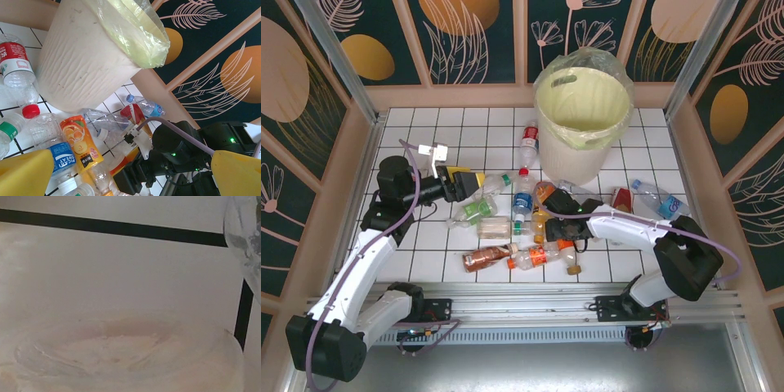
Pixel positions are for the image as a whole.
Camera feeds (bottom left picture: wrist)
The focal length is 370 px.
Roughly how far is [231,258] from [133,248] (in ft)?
0.099

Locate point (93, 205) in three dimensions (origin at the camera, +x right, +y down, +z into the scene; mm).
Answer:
(-11, -27, 112)

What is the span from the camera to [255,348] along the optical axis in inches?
4.73

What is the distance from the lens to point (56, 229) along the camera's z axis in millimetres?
113

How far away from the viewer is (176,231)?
11.4 centimetres

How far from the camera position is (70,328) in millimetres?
114

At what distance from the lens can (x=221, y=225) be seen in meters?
0.114

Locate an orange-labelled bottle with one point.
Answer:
(114, 378)

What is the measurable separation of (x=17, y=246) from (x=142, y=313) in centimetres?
4.5

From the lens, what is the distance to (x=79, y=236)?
0.114 m

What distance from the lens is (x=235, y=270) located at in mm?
116

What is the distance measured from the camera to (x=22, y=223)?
0.370 feet

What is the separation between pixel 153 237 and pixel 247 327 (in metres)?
0.042

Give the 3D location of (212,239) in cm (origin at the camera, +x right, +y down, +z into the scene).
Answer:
(2.5, -1.7, 11.5)
